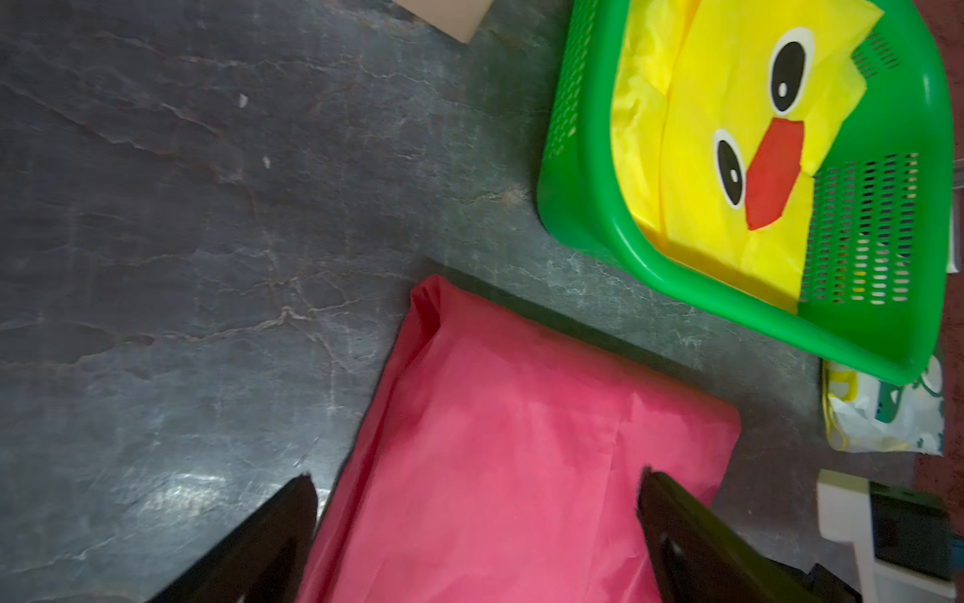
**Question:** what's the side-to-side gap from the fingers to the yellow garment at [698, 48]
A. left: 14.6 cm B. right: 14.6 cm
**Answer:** B.

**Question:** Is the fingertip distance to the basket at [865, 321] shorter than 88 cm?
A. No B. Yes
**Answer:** B.

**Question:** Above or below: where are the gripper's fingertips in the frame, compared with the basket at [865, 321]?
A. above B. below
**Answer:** B.

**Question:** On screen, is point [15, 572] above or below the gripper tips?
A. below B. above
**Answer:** A.

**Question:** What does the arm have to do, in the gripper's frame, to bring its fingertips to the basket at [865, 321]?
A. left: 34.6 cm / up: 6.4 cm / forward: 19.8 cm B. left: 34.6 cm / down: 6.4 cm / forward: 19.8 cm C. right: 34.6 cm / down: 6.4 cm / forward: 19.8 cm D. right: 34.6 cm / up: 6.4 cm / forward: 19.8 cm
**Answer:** C.

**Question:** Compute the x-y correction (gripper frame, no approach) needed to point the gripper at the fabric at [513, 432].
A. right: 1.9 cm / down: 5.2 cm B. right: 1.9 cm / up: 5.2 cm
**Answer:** A.

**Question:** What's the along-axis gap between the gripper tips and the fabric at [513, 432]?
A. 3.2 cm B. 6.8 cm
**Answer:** B.

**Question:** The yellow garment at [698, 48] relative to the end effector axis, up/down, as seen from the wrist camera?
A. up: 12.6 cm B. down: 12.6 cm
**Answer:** A.

